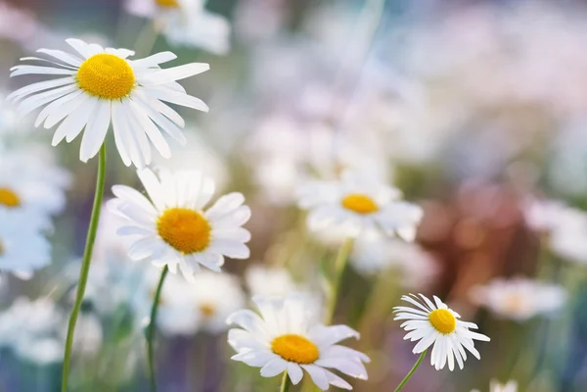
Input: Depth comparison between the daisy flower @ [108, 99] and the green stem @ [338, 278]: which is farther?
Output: The green stem
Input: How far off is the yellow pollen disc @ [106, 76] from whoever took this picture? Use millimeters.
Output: 313 millimeters
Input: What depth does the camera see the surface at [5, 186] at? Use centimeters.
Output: 41.0 centimeters
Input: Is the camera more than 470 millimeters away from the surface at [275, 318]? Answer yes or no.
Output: No
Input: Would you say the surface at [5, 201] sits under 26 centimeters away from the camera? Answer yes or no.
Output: No
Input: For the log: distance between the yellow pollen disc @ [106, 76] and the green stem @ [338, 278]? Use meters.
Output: 0.112 meters
